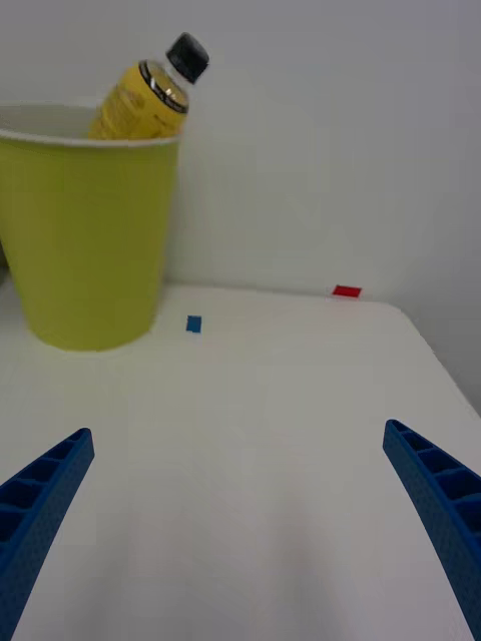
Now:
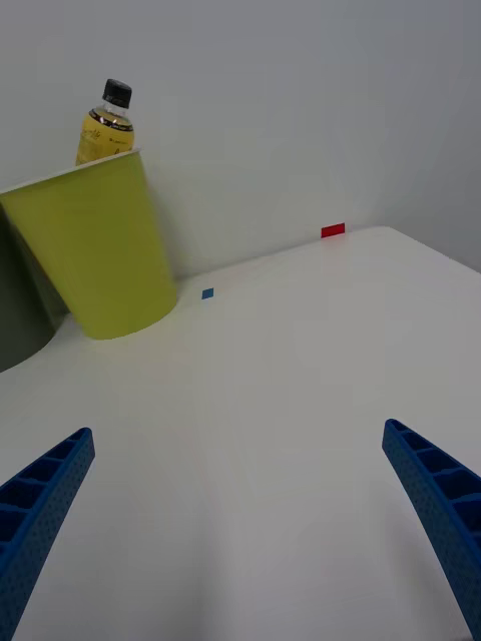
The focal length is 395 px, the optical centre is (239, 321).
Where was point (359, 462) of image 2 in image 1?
out of view
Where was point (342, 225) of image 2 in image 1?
[358, 290]
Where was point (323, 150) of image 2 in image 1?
[377, 209]
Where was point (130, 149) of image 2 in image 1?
[173, 136]
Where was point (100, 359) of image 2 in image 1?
[41, 381]
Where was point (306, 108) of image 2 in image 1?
[383, 158]
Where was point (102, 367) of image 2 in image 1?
[42, 399]
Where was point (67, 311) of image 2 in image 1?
[10, 268]
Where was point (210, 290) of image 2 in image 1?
[198, 319]
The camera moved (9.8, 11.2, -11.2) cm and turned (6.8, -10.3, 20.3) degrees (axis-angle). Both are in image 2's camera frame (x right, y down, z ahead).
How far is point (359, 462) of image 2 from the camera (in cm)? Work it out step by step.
Same point in image 1: out of view, so can't triangulate
Depth ≈ 27.3 cm
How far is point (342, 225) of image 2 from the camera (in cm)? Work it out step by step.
Same point in image 1: (358, 290)
Lens distortion: small
Corrected for the turn = (358, 290) rotated by (-6.8, 10.3, -20.3) degrees = (426, 281)
Disparity in x = 426 - 342 = 84 px
Pixels from centre = 426 - 239 = 187 px
Depth = (focal length × move right - pixels from centre × move ahead) / disparity = (395 × 9.8 - 187 × (-11.2)) / 84 = (3871 - (-2094.4)) / 84 = 5965.4 / 84 = 71.0 cm
